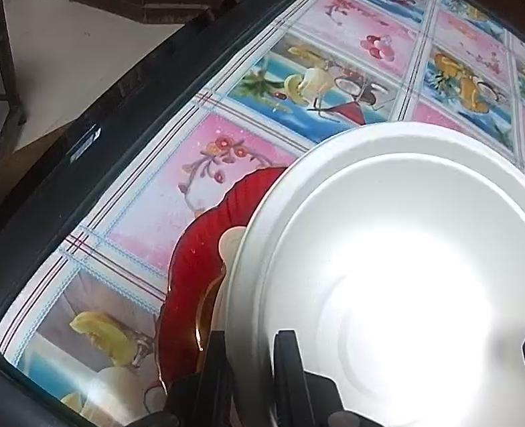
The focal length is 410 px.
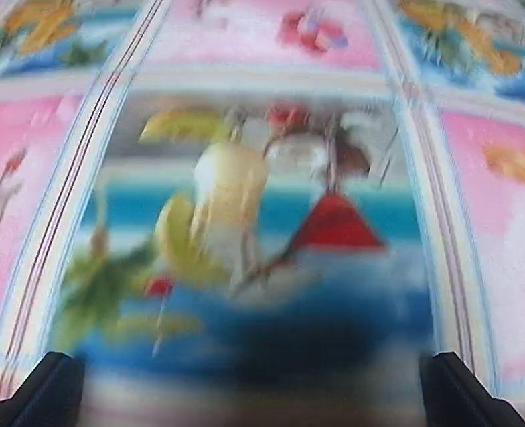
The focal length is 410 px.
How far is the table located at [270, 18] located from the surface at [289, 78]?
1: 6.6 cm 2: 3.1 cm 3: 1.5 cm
1
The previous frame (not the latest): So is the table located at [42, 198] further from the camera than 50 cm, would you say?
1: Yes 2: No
2
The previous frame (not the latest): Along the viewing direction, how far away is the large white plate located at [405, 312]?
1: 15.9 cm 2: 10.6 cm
1
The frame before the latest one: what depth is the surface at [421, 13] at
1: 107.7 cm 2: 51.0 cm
2
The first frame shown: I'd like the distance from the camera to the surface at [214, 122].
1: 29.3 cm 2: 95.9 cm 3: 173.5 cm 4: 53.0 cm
1
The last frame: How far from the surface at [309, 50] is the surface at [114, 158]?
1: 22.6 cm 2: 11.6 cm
2
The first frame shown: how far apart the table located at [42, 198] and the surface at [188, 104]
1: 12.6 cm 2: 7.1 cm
1
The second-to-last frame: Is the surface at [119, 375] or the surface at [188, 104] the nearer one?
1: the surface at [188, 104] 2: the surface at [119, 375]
2
